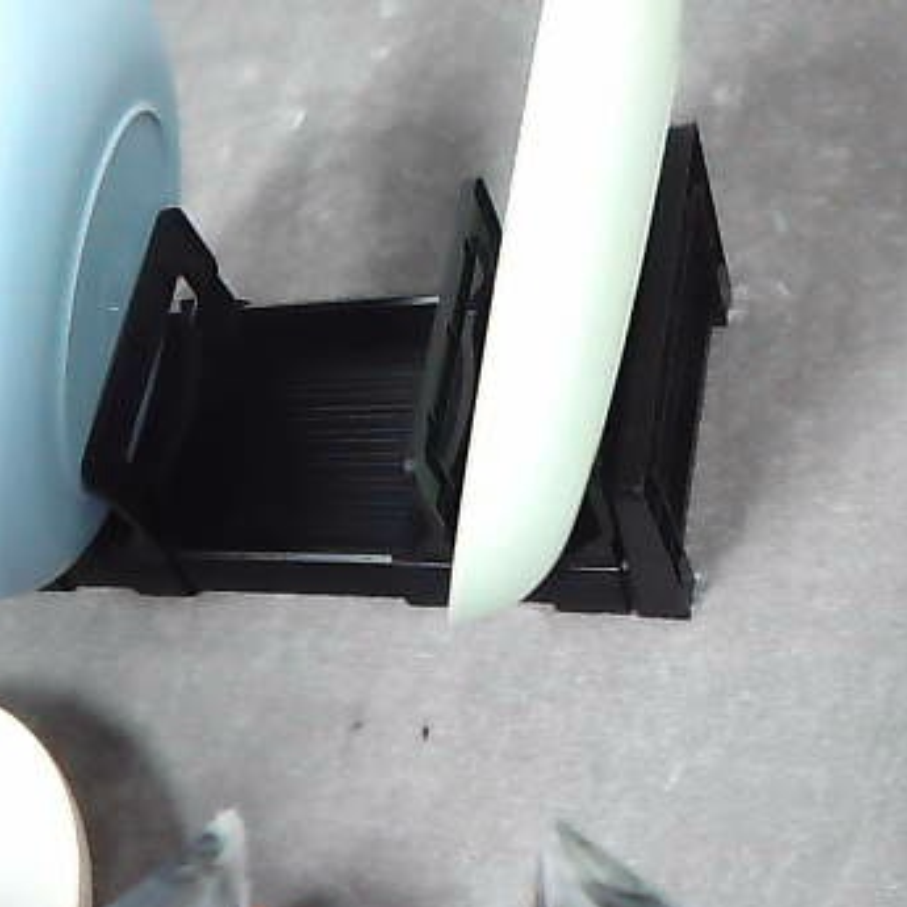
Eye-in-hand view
Query: Distance between end-effector fingertips and the light blue plate located at x=30, y=290?
Result: Approx. 8 inches.
Query: Determine how far the end effector tips are from the pale green plate located at x=561, y=290.
Result: Approx. 5 inches.
Query: Horizontally speaking, is the plate rack located at x=295, y=435 right of the tool tip? Return a boolean.
Result: False
Query: How far is the plate rack located at x=295, y=435 in front of your fingers, counting only the direction they point?
Result: Approx. 13 inches.
